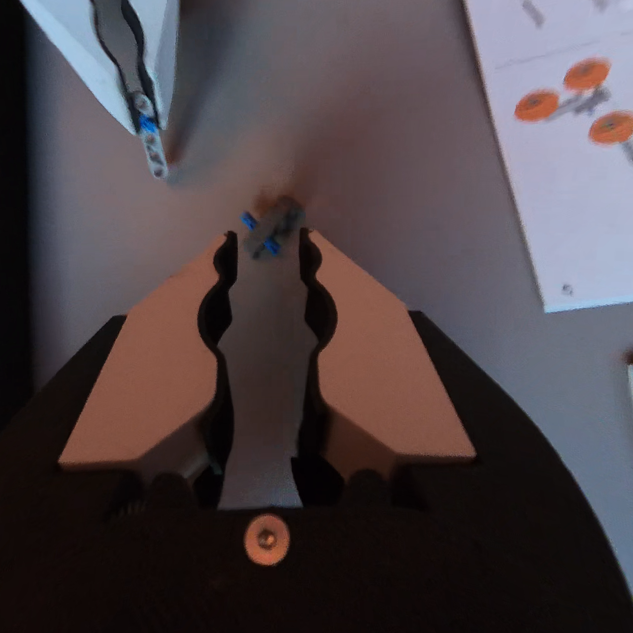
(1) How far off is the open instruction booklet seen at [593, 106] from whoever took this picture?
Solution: 15.8 centimeters
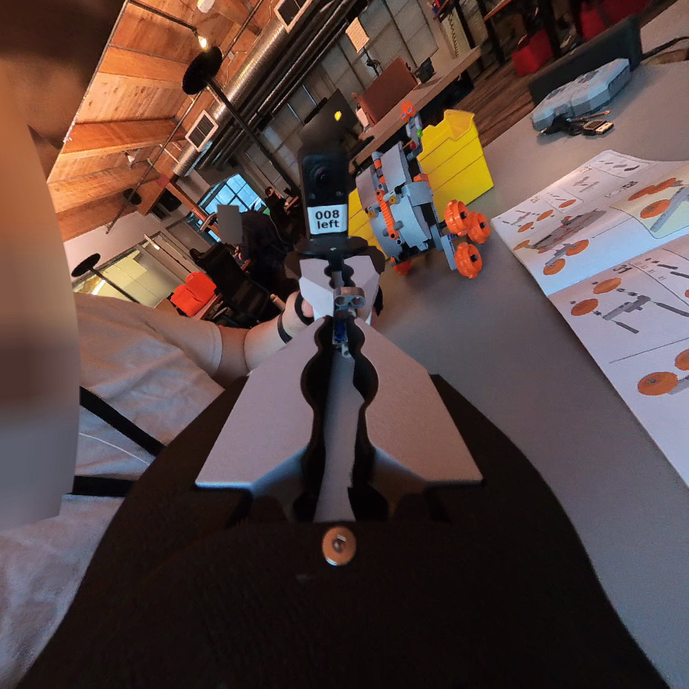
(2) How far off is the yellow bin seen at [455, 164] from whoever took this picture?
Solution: 41.5 centimeters
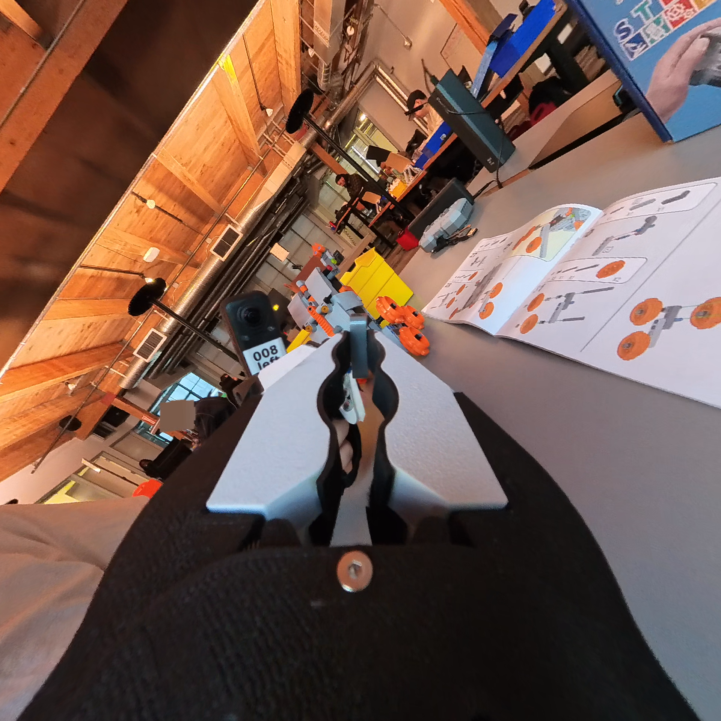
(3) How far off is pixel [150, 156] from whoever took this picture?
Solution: 239.1 centimeters
